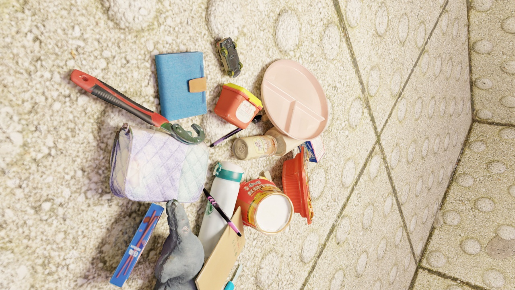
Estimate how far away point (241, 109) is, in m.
0.809
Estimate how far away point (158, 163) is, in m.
0.680
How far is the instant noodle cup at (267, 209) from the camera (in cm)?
93.2
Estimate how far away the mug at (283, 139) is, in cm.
100.7
